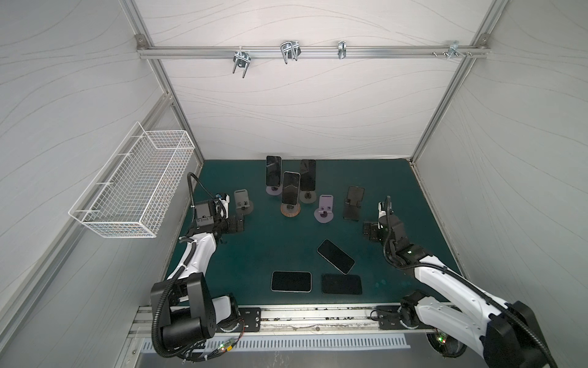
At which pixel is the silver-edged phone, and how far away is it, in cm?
(341, 260), 89.4 cm
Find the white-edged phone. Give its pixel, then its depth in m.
(286, 281), 0.825 m
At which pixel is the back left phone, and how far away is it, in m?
(273, 174), 1.045 m
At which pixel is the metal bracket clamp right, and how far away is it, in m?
(453, 49), 0.788 m
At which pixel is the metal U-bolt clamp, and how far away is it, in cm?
(242, 58), 81.6 cm
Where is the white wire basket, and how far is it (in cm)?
(133, 192), 70.3 cm
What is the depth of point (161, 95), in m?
0.93
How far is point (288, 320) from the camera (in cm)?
76.4
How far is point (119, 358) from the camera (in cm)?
69.1
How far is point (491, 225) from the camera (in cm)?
78.4
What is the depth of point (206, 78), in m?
0.92
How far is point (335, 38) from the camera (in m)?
0.82
